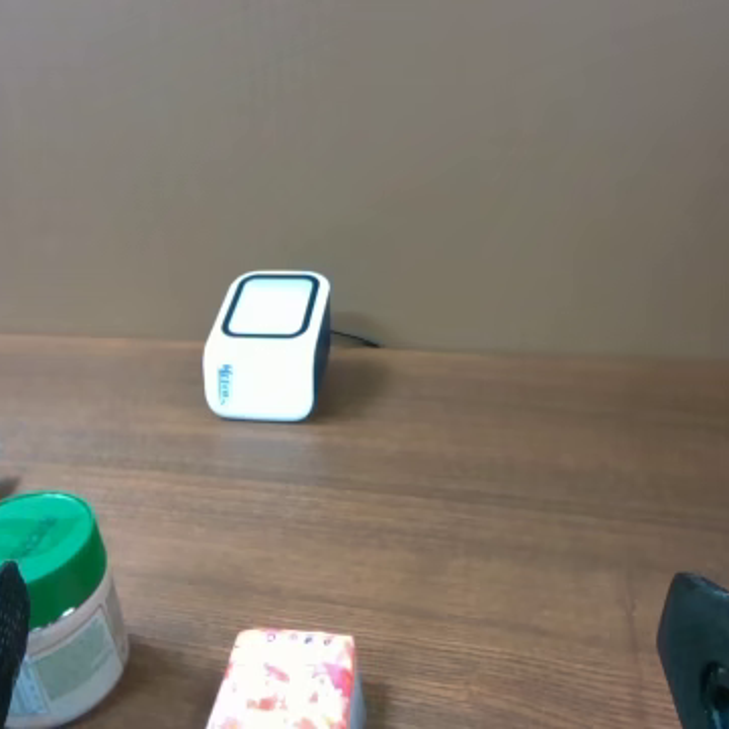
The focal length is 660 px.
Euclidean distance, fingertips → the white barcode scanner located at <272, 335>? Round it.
43 cm.

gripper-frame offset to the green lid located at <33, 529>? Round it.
13 cm left, 11 cm down and 15 cm forward.

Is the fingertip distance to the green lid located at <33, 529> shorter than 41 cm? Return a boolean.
True

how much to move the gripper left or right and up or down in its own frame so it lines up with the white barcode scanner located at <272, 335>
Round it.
6 cm left and 13 cm down.

